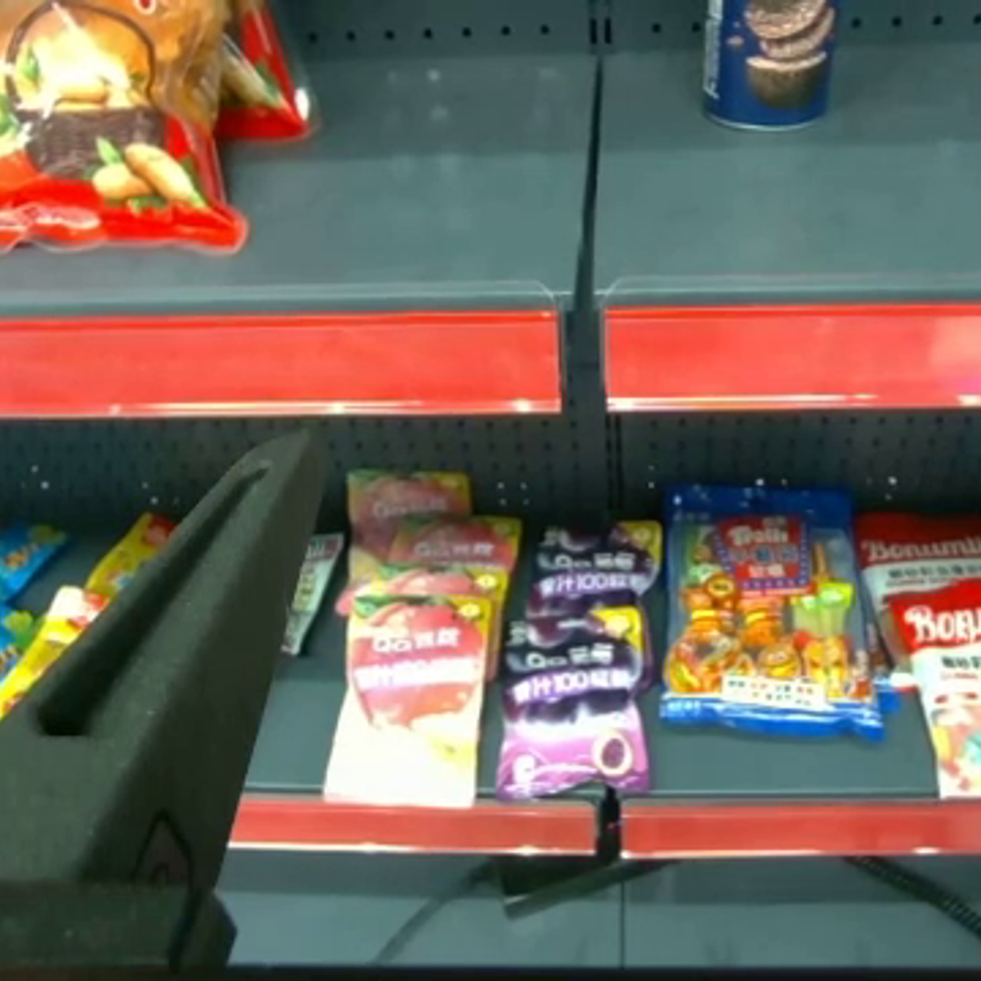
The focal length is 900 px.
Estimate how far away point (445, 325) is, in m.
0.34
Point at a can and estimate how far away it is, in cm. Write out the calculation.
Pixel: (772, 72)
Edges: (704, 65), (829, 65)
Size in the image = 829 - 704 = 125 px
True size ≈ 6.2 cm
Distance from the camera = focal length · true size / size in the image = 900 · 6.2 / 125 = 44.6 cm
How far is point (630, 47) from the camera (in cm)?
55.2
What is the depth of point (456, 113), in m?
0.49
